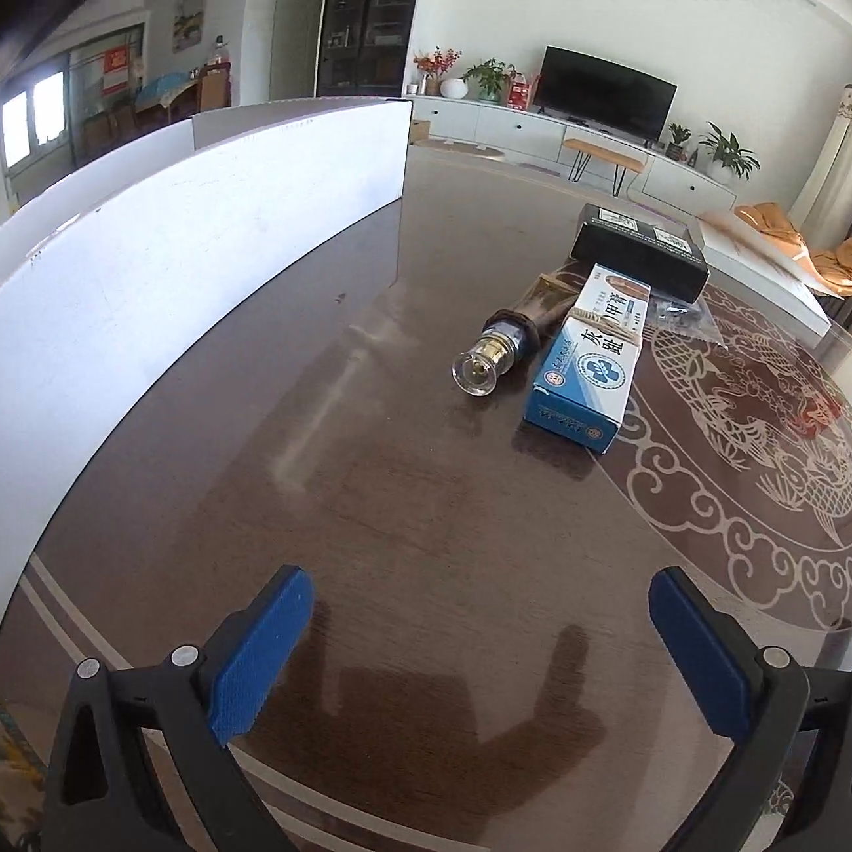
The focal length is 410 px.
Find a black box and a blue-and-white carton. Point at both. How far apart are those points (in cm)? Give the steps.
Black box: pixel (638, 250), depth ≈ 24.5 cm
Blue-and-white carton: pixel (580, 392), depth ≈ 16.5 cm
Offset in the image plane ≈ 14.0 cm
Depth offset = 24.5 - 16.5 = 8.0 cm
Total distance = sqrt(offset in the image plane^2 + depth offset^2) = sqrt(14.0^2 + 8.0^2) = 16.1 cm
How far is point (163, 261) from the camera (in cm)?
13.0
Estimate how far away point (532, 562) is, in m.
0.143
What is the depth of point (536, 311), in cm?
21.6
